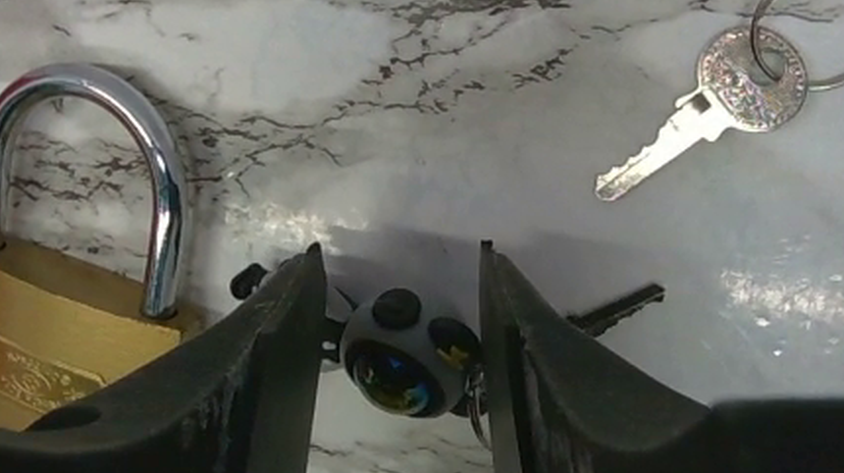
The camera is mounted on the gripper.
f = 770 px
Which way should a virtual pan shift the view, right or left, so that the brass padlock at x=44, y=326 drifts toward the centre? left
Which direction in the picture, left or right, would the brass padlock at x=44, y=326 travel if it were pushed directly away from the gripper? left
